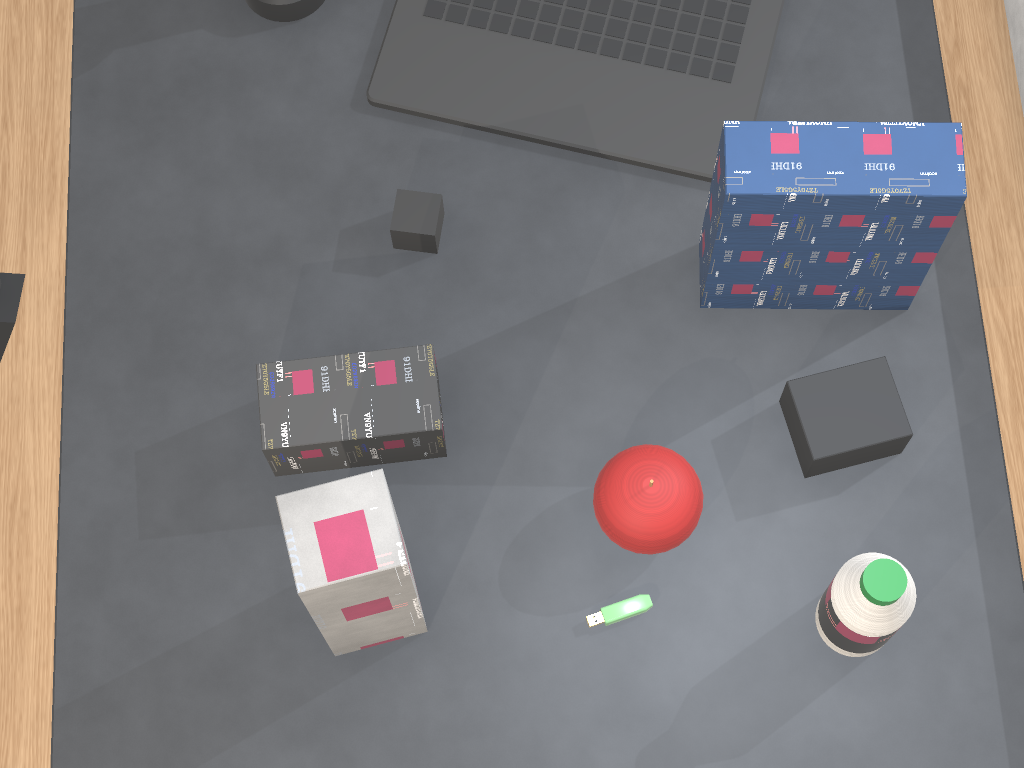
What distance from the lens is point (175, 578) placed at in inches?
52.44

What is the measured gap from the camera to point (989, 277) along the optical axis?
7.767 ft

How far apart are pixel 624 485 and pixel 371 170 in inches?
14.09

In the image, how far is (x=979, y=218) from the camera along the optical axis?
2396mm

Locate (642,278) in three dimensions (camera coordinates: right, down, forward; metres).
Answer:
(0.104, -0.084, 1.407)

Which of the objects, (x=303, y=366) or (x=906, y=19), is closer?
(x=303, y=366)

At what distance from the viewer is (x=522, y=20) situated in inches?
57.96

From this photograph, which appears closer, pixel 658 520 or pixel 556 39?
pixel 658 520

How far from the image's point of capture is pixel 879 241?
4.167ft

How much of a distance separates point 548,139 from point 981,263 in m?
1.115

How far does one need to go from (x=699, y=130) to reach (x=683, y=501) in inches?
13.17

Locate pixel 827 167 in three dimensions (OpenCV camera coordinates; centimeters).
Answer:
(21.6, -14.8, 120.6)

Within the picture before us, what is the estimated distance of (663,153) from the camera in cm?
143.0

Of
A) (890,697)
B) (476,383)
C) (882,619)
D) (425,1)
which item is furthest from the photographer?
(425,1)

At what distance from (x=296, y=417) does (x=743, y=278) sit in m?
0.353

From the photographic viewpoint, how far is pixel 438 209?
1391mm

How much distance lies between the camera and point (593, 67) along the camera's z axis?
1458 mm
